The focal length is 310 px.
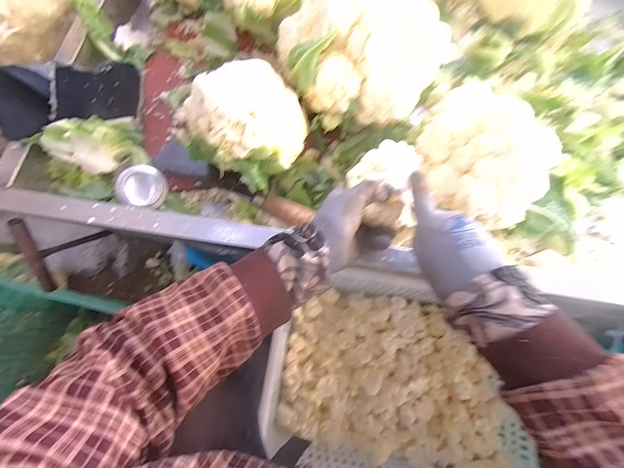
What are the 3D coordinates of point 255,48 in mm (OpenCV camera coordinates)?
(-100, -327, 543)

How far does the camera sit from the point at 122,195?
42.9cm

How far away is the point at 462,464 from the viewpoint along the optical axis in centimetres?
59.2

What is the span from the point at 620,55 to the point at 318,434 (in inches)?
36.30

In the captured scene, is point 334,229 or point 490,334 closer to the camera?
point 490,334

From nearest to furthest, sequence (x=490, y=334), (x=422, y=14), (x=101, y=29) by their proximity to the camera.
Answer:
(x=490, y=334) → (x=422, y=14) → (x=101, y=29)

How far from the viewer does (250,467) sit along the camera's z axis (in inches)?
11.52

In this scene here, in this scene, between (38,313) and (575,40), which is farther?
(38,313)

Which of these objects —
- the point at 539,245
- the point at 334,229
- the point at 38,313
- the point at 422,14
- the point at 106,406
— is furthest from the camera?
the point at 38,313

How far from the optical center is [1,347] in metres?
0.62

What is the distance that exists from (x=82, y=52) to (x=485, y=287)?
2.118ft

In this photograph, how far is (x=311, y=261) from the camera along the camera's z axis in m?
0.30

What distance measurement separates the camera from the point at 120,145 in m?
0.46

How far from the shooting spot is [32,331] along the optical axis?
2.203 feet

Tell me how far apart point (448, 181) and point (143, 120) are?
0.48 m

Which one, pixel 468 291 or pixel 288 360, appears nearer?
pixel 468 291

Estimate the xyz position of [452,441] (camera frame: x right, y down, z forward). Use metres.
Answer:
(0.280, 0.414, 0.613)

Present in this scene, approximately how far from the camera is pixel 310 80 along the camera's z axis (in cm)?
39.3

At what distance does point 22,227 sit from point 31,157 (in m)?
0.10

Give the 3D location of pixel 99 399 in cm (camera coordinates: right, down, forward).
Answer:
(-15.3, 11.9, 22.0)

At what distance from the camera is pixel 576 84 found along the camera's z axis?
1.822 ft

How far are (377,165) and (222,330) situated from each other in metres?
0.26

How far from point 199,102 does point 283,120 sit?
10.1 centimetres
